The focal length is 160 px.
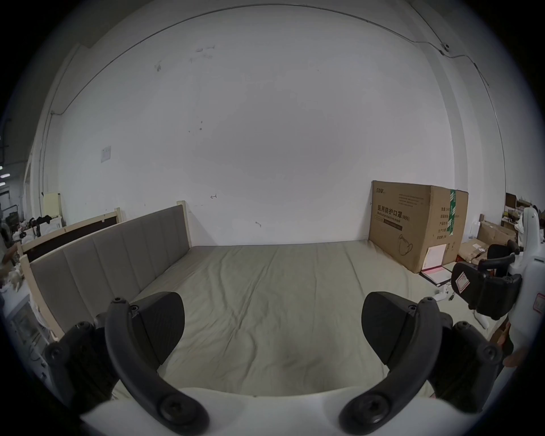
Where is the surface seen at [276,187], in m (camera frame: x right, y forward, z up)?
(0.030, 1.145, 0.225)

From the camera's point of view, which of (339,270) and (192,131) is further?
(192,131)

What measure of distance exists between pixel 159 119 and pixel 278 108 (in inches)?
41.01

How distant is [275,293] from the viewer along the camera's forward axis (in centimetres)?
65.8

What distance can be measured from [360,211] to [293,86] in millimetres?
1117

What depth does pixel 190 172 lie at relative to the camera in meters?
1.122

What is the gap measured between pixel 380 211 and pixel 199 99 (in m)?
1.679

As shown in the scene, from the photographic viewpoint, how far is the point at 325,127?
1.034 meters

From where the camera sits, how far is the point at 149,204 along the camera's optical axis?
1.168m

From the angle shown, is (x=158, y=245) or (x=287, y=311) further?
(x=158, y=245)

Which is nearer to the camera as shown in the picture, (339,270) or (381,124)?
(339,270)

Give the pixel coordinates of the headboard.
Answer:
(111, 253)

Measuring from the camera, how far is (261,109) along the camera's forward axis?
3.320 feet

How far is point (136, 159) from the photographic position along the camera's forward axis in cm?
108.0

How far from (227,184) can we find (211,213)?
25.9 cm

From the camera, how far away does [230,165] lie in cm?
111.0

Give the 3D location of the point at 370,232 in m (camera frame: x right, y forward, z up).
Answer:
(0.822, 1.197, -0.116)

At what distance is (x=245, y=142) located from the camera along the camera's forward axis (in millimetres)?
1072
